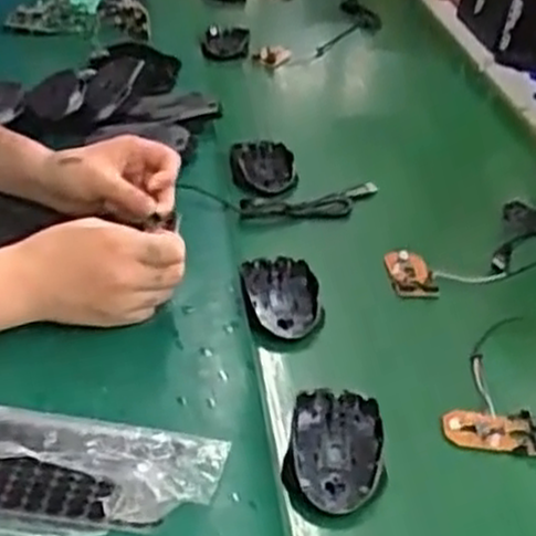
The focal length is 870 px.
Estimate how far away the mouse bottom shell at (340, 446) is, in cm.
58.0
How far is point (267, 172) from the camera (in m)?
0.916
